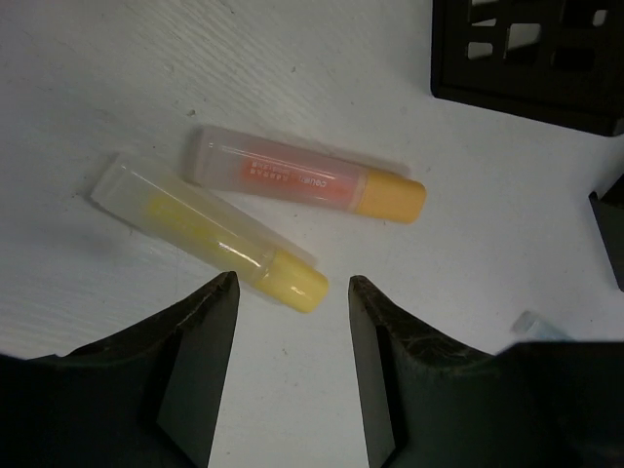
Which horizontal side of the robot's hand does the orange highlighter located at <232, 161> occupy in the photo?
=> left
Imagine sliding the yellow highlighter located at <139, 190> to where the orange highlighter located at <232, 161> is: how far left/right, up/down and forward/back does it go, by the camera's axes? Use centimetres.
=> right: 3.7 / up: 1.2 / forward: 0.2
